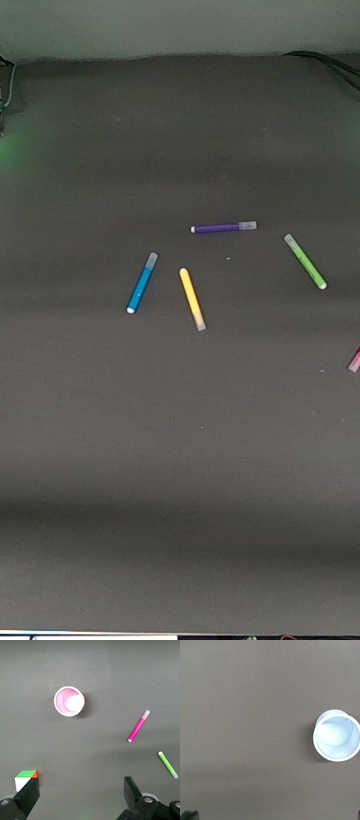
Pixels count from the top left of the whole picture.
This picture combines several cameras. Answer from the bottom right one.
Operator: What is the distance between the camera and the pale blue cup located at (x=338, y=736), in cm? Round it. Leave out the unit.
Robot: 58
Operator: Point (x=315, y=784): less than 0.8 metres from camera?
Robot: yes
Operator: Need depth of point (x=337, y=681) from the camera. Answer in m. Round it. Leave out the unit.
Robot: 0.56
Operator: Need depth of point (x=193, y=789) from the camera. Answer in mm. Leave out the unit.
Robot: 652
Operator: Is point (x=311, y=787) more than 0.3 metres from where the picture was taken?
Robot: yes
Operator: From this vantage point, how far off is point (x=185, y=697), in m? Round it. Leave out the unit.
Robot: 0.61
